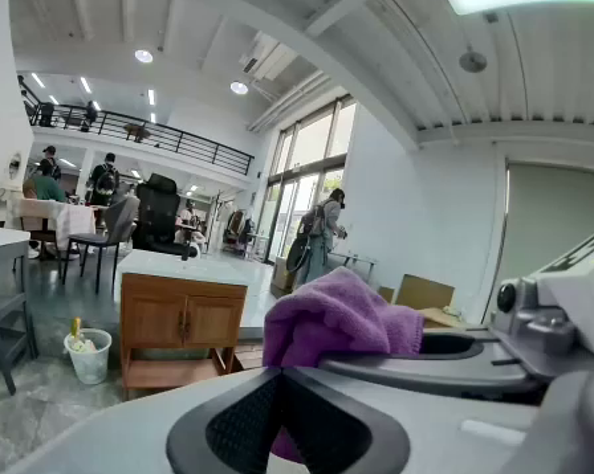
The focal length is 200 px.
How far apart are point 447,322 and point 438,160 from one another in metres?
2.037

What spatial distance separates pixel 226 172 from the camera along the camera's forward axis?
639.9 centimetres

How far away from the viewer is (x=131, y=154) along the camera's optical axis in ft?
15.241

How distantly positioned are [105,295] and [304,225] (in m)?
2.067

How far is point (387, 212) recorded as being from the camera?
9.043 ft

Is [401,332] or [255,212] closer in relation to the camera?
[401,332]

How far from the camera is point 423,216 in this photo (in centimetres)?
235.2

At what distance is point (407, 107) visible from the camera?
2200mm

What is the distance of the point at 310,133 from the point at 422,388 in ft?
19.589

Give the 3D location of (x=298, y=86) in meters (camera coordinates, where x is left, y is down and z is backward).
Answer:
(-0.102, -3.887, -4.688)

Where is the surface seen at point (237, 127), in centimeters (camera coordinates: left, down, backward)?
(198.9, -389.2, -659.4)

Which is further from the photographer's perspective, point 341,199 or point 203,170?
point 203,170

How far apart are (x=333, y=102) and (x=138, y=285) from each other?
5.630 meters

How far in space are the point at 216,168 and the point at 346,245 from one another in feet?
16.763

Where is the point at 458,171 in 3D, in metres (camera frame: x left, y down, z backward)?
(-1.939, -0.851, -2.093)

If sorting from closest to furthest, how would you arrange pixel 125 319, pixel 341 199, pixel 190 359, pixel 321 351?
pixel 321 351 → pixel 125 319 → pixel 190 359 → pixel 341 199

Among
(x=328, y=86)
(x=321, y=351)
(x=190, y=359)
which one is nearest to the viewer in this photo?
(x=321, y=351)

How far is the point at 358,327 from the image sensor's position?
0.315 ft

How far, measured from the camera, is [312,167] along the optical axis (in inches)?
186.57

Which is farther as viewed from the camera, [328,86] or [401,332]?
[328,86]

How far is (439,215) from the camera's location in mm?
2197

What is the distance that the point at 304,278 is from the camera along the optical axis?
2.383 meters

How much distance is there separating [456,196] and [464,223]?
33.8 centimetres
